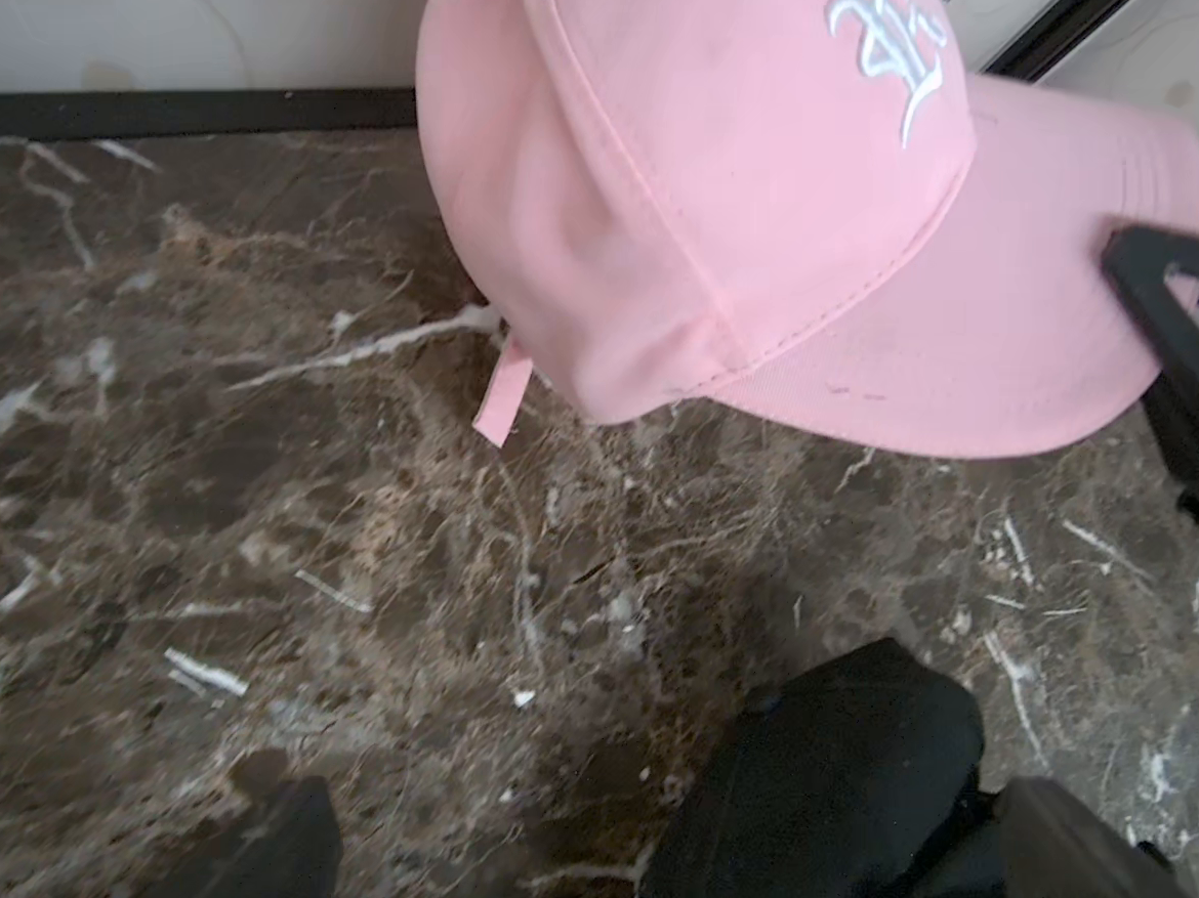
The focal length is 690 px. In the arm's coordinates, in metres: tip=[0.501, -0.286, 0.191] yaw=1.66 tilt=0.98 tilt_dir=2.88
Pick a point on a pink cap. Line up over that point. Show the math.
Pink cap: pixel (763, 215)
Spot straight below the gripper: (433, 777)
Error right in the image ~ 0.041 m
Error up in the image ~ 0.128 m
Image right, in the arm's axes = (cos(yaw), sin(yaw)) = (cos(1.66), sin(1.66)) = (-0.089, 0.996)
Image up, in the arm's axes = (-sin(yaw), cos(yaw)) = (-0.996, -0.089)
Move = error right * image right + error up * image up = 0.041 * (-0.089, 0.996) + 0.128 * (-0.996, -0.089) = (-0.131, 0.029) m
Goal = tip + move = (0.501, -0.286) + (-0.131, 0.029) = (0.370, -0.257) m
Distance to move = sqrt((-0.131)**2 + 0.029**2) = 0.134 m
Lined up to begin with (within 0.02 m)? 0.134 >= 0.02, so no
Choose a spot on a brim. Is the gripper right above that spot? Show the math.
Brim: pixel (989, 356)
Spot straight below the gripper: (433, 777)
Error right in the image ~ 0.121 m
Error up in the image ~ 0.109 m
Image right, in the arm's axes = (cos(yaw), sin(yaw)) = (cos(1.66), sin(1.66)) = (-0.089, 0.996)
Image up, in the arm's axes = (-sin(yaw), cos(yaw)) = (-0.996, -0.089)
Move = error right * image right + error up * image up = 0.121 * (-0.089, 0.996) + 0.109 * (-0.996, -0.089) = (-0.119, 0.111) m
Goal = tip + move = (0.501, -0.286) + (-0.119, 0.111) = (0.382, -0.175) m
Distance to move = sqrt((-0.119)**2 + 0.111**2) = 0.163 m
Lined up (within 0.02 m)? 0.163 >= 0.02, so no
